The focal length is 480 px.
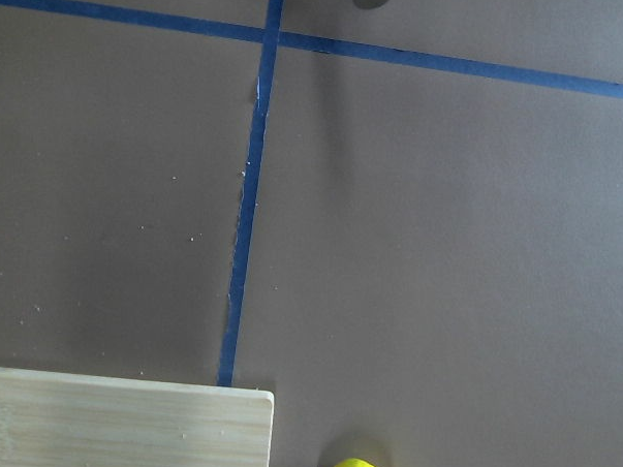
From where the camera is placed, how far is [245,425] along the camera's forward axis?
1.039 ft

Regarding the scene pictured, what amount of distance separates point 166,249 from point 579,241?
0.290 meters

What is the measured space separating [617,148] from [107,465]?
412 mm

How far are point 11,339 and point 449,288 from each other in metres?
0.300

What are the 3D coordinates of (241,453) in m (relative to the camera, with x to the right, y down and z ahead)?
(-0.046, 0.145, 0.317)

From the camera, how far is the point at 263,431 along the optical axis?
0.318m

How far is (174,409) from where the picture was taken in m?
0.314

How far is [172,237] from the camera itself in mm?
328

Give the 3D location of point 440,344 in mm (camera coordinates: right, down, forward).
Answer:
(91, 78, 334)

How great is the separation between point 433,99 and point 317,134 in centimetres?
8.6

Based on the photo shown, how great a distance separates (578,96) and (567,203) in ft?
0.253

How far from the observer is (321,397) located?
33.0cm

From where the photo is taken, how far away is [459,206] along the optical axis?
13.20 inches

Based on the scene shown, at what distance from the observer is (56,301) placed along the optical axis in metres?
0.324

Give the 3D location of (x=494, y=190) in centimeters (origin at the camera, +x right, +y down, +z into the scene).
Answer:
(13.0, -3.0, 33.6)

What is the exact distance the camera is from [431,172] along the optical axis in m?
0.335

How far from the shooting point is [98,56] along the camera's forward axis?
327 millimetres

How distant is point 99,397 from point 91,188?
0.138 meters
